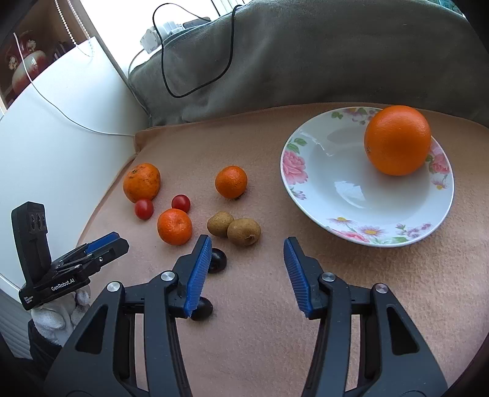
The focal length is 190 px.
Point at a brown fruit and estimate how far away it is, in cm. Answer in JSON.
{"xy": [218, 223], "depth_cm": 17.6}
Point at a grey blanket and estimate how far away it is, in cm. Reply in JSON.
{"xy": [350, 57], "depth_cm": 16.2}
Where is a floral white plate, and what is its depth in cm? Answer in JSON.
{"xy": [330, 178], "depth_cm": 17.3}
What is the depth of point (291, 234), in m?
0.161
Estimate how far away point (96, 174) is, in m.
0.356
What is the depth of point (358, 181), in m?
0.159
